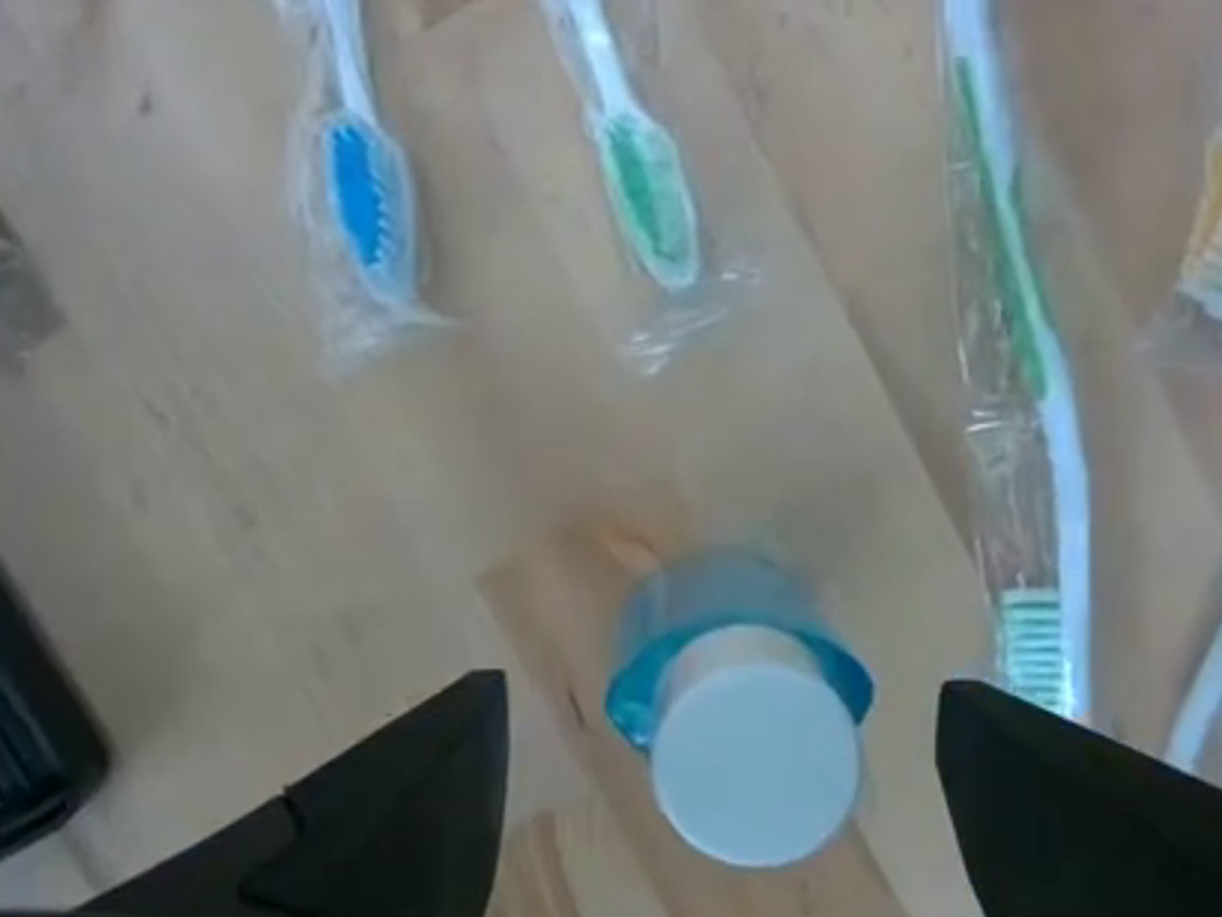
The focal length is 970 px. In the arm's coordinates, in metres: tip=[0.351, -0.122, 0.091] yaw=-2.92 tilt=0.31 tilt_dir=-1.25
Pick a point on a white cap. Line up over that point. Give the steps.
White cap: pixel (754, 748)
Where the gripper would land: (726, 702)
Offset right in the image ≈ 0.003 m
Offset up in the image ≈ -0.005 m
Image right, in the arm's axes = (cos(yaw), sin(yaw)) = (cos(-2.92), sin(-2.92)) = (-0.976, -0.220)
Image up, in the arm's axes = (-sin(yaw), cos(yaw)) = (0.220, -0.976)
Move = offset right × image right + offset up × image up = 0.003 × (-0.976, -0.220) + (-0.005) × (0.220, -0.976) = (-0.004, 0.004) m
New position = tip + move = (0.351, -0.122) + (-0.004, 0.004) = (0.347, -0.118) m
Distance to move = √((-0.004)² + 0.004²) = 0.006 m
Lined up already (within 0.02 m)? 0.006 < 0.02, so yes
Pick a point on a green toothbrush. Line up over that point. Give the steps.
Green toothbrush: pixel (646, 180)
Where the gripper would land: (726, 702)
Offset right in the image ≈ -0.011 m
Offset up in the image ≈ 0.088 m
Image right, in the arm's axes = (cos(yaw), sin(yaw)) = (cos(-2.92), sin(-2.92)) = (-0.976, -0.220)
Image up, in the arm's axes = (-sin(yaw), cos(yaw)) = (0.220, -0.976)
Move = offset right × image right + offset up × image up = -0.011 × (-0.976, -0.220) + 0.088 × (0.220, -0.976) = (0.030, -0.083) m
New position = tip + move = (0.351, -0.122) + (0.030, -0.083) = (0.381, -0.205) m
Distance to move = √(0.030² + (-0.083)²) = 0.088 m
Lined up already (within 0.02 m)? 0.088 ≥ 0.02, so no
